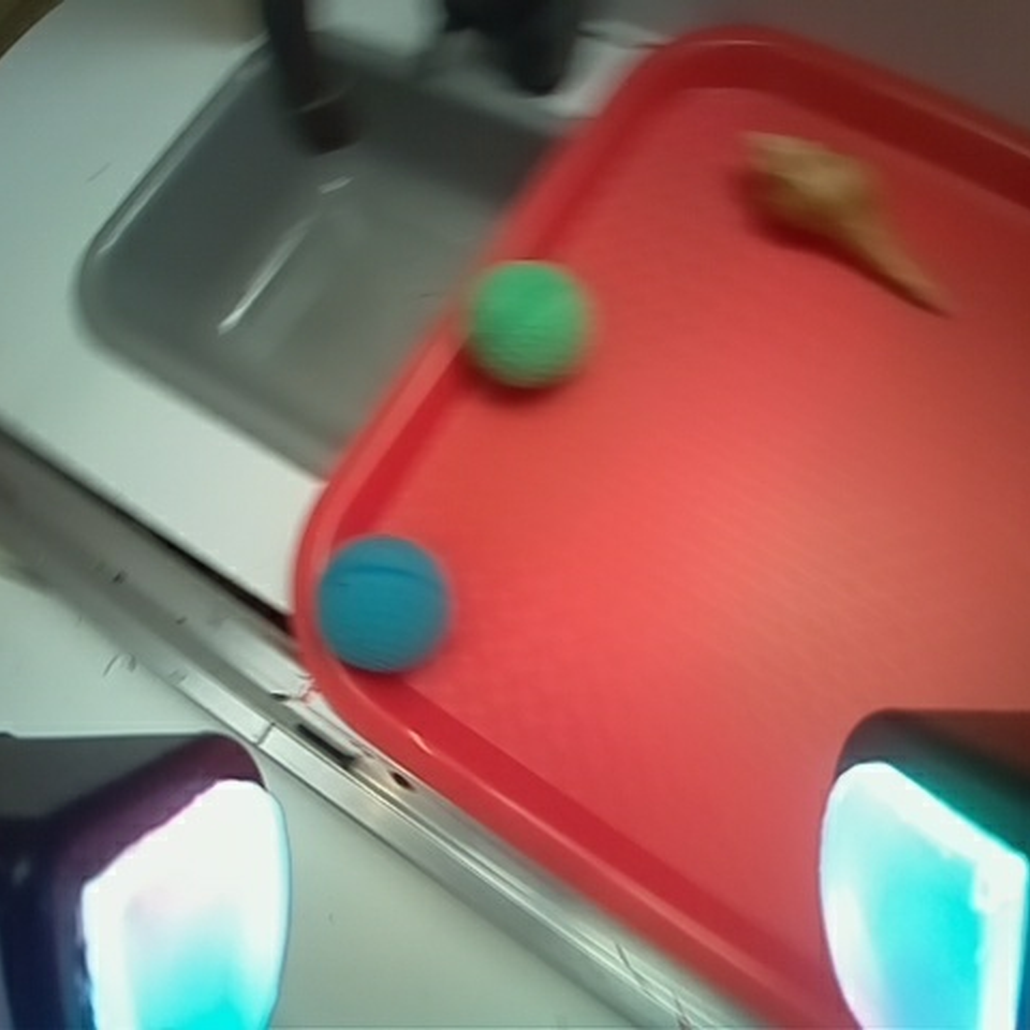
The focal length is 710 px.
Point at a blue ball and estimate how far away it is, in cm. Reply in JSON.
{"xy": [363, 623], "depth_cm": 22.7}
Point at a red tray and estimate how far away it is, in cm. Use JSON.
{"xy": [812, 503], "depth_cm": 24.8}
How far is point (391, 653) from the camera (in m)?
0.231
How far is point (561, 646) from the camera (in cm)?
24.5
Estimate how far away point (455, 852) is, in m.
0.249
